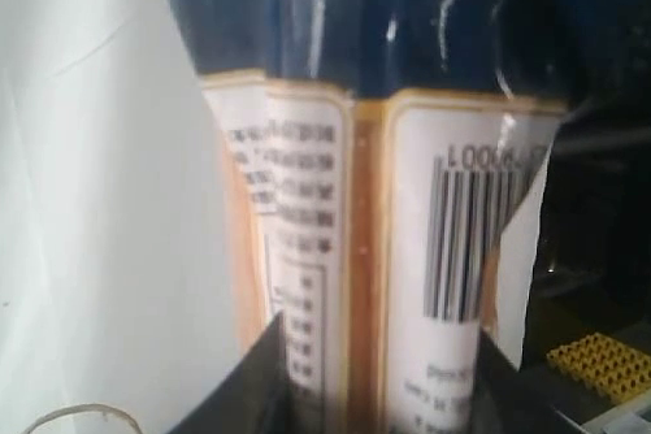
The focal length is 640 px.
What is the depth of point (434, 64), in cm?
7.0
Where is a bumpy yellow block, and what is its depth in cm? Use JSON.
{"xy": [611, 368], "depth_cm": 242.7}
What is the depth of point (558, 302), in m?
2.991
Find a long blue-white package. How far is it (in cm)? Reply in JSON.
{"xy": [395, 56], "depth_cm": 7.0}
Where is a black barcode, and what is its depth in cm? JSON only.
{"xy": [473, 200], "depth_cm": 7.5}
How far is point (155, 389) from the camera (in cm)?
67.1
